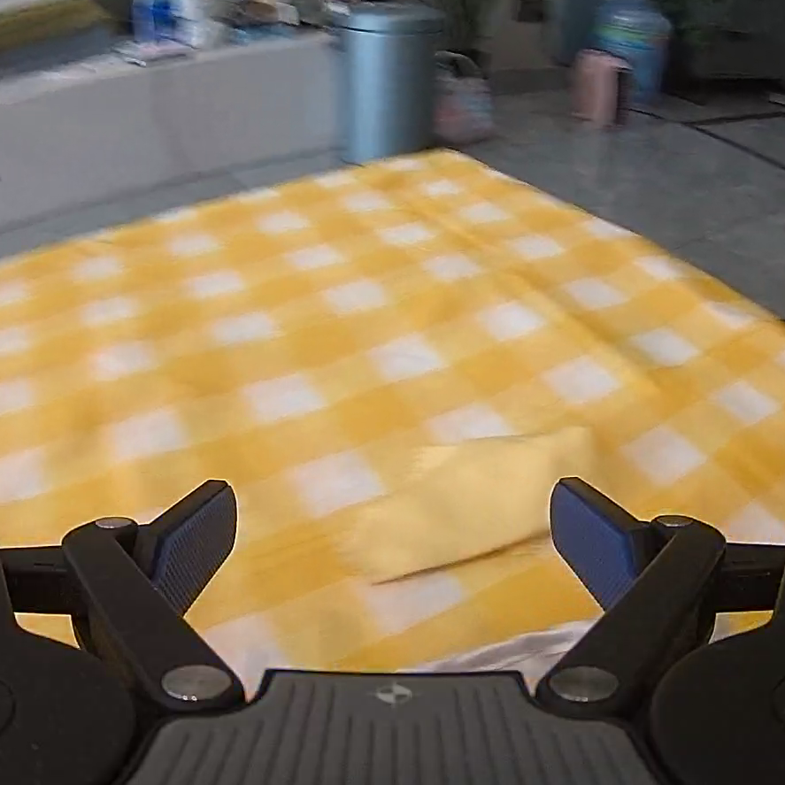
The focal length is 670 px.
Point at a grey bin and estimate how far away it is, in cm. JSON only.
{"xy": [387, 40], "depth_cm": 131.3}
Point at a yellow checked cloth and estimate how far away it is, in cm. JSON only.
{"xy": [288, 339], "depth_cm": 29.8}
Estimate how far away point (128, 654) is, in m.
0.063
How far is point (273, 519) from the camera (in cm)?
21.5
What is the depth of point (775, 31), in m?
2.236
